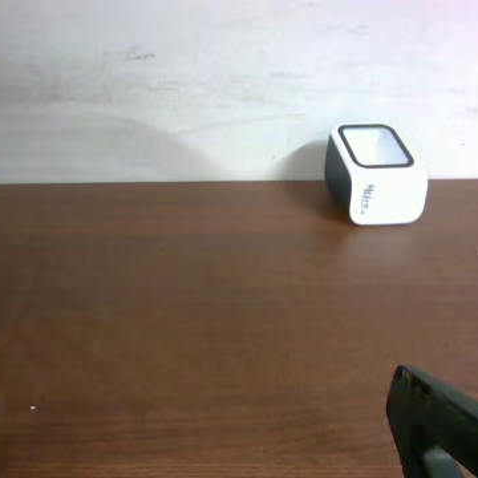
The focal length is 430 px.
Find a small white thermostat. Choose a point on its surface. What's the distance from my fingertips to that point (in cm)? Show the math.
Where the fingertips would meet: at (175, 392), depth ≈ 9.5 cm
Small white thermostat: at (377, 179), depth ≈ 48.3 cm
Forward = object depth − fingertip depth = 48.3 − 9.5 = 38.8 cm
Right of the fingertips ≈ 22.3 cm
Down from the fingertips ≈ -10.2 cm
Straight-line distance = √(forward² + right² + down²) = √(38.8² + 22.3² + (-10.2)²) = 45.9 cm
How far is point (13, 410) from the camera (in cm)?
29.0
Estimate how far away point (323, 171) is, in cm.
62.4
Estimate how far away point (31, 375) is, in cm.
31.8
